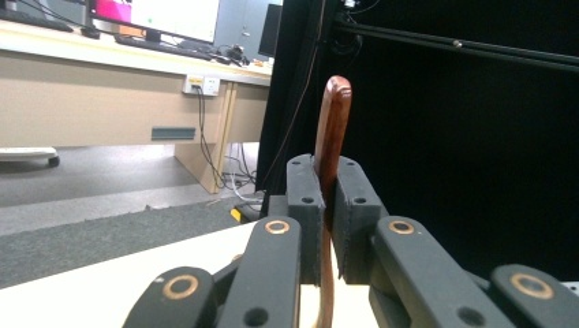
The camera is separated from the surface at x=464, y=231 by 1083 millimetres.
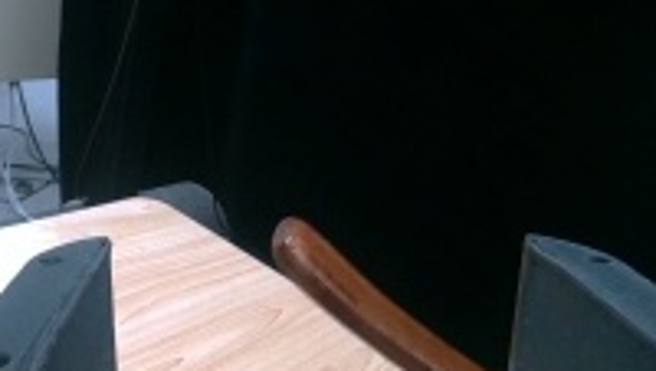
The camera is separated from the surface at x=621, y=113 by 1049 millimetres.
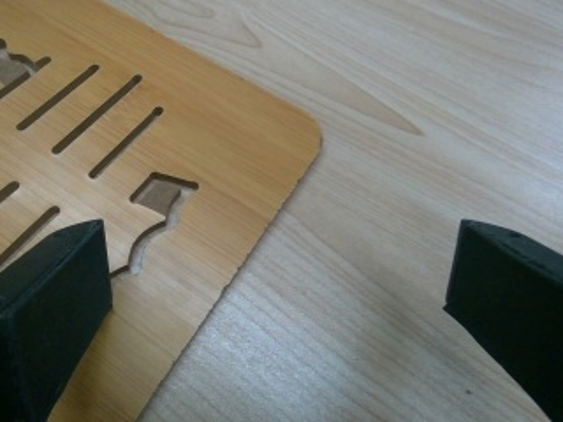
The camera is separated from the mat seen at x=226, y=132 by 128 millimetres.
